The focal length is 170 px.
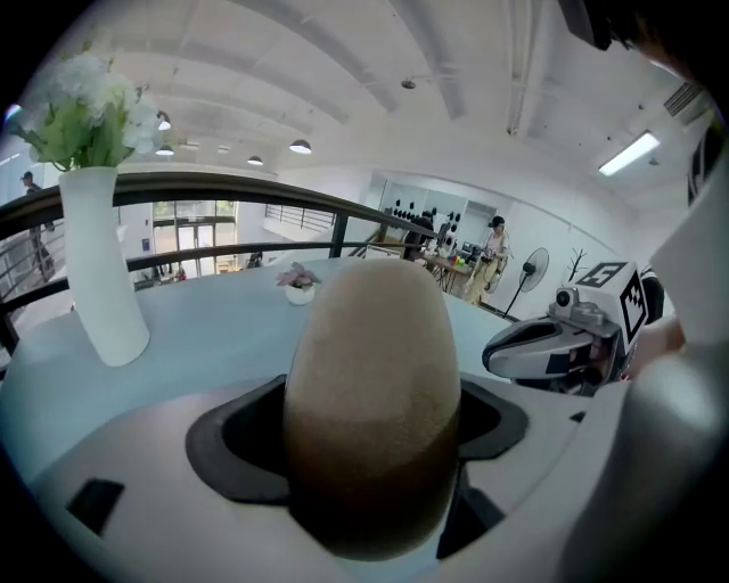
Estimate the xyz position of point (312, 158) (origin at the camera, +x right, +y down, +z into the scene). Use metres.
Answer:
(-1.599, -4.027, 4.358)

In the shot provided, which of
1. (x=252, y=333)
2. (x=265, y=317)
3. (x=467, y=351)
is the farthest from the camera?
(x=467, y=351)

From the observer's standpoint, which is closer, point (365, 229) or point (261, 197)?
point (261, 197)

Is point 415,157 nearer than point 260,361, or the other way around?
point 260,361

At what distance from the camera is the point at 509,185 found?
91.91 inches

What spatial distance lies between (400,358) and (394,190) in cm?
581.8

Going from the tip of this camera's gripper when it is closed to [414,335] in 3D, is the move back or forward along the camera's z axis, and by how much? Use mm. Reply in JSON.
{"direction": "back", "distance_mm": 35}

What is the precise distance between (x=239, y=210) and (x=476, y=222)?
23.043 feet

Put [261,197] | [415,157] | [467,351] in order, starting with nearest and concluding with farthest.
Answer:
[467,351], [261,197], [415,157]

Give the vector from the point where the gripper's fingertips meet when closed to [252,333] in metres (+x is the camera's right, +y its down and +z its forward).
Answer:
(-0.197, 0.018, 0.143)

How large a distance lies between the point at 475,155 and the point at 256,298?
4171 mm

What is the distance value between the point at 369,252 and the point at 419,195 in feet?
17.065

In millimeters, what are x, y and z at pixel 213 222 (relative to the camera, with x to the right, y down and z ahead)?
(-4578, -2059, 3983)

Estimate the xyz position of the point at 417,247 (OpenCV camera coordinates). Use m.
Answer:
(0.629, -0.518, 1.983)

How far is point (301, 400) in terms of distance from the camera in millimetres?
68

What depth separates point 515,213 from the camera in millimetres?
2496

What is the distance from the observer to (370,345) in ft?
0.246

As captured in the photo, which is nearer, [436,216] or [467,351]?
[467,351]

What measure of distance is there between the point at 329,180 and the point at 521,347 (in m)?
5.471

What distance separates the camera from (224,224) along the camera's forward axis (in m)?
4.245

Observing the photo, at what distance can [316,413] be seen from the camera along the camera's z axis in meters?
0.065

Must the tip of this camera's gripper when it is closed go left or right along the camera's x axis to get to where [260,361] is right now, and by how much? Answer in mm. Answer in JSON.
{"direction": "left", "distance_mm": 157}

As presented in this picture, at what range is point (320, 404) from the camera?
66 millimetres

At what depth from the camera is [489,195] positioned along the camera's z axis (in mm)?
2996

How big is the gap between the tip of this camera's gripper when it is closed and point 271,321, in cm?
25.6

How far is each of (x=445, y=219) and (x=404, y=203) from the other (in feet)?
4.443

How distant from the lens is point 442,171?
9.641 feet
